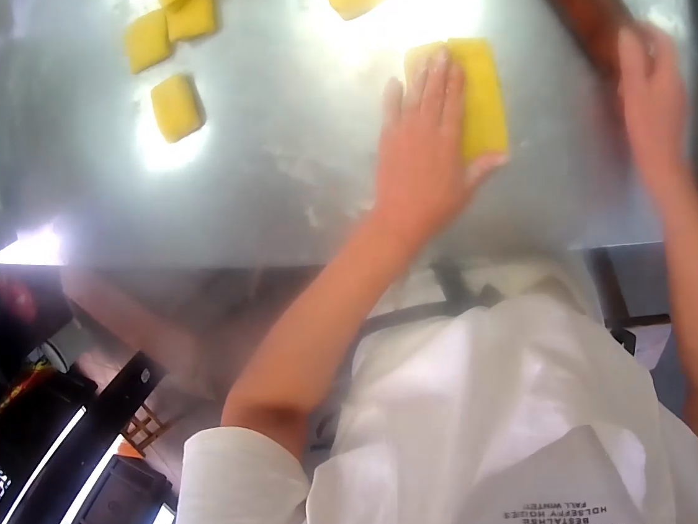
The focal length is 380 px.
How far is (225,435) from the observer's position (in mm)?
278

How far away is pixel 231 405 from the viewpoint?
35.0 cm

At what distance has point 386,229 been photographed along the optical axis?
0.35 meters

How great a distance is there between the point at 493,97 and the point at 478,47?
0.05 metres

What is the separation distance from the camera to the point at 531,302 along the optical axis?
293 millimetres

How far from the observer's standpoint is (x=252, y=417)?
0.35m

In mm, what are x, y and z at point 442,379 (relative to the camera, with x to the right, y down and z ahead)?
(65, 86, 261)

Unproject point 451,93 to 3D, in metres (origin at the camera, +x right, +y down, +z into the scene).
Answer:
(0.094, -0.159, 0.328)

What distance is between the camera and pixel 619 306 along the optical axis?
0.69 meters

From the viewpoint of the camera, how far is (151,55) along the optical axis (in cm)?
38.1

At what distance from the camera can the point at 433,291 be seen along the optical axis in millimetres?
399

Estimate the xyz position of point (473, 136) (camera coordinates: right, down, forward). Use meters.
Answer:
(0.117, -0.120, 0.337)

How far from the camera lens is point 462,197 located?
13.78 inches
